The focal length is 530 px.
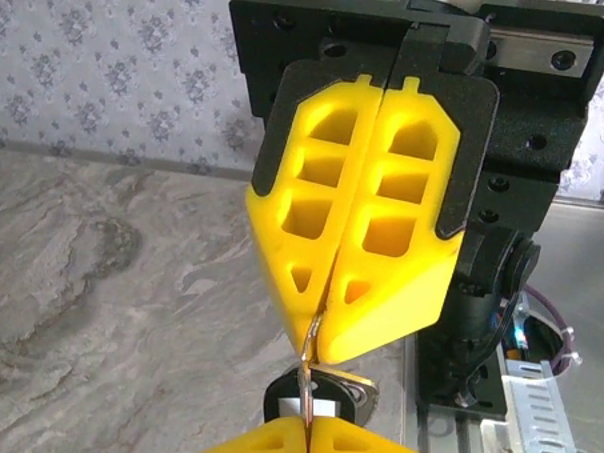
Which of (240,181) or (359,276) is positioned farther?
(240,181)

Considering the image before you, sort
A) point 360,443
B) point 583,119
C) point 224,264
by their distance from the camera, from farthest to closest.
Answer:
1. point 224,264
2. point 583,119
3. point 360,443

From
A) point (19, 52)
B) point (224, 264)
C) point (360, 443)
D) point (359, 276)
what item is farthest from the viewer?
point (19, 52)

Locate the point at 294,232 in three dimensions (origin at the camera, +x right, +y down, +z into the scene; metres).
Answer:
(-0.002, 0.002, 0.128)

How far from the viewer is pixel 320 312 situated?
113mm

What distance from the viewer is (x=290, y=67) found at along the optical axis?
13.5 centimetres

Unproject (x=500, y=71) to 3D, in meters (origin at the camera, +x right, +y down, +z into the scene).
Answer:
(0.055, -0.043, 0.146)

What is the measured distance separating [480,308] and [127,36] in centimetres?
58.9

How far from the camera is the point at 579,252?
24.05 inches

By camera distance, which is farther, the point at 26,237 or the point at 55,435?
the point at 26,237

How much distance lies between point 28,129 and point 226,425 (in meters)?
0.66

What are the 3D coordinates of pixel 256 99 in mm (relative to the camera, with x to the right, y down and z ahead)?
(-15, -40, 169)

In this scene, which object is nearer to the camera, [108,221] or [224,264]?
[224,264]

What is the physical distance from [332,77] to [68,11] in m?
0.72

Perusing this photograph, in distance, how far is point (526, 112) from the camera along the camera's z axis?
150 millimetres

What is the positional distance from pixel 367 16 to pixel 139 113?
2.314 ft

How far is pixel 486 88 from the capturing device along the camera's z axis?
12.3 centimetres

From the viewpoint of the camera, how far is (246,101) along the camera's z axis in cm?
74.7

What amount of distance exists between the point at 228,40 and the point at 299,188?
0.64m

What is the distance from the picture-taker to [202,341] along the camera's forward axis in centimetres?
45.4

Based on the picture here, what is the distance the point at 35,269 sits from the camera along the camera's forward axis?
525 mm

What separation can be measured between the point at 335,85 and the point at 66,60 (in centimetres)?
74.6

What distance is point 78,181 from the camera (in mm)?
687
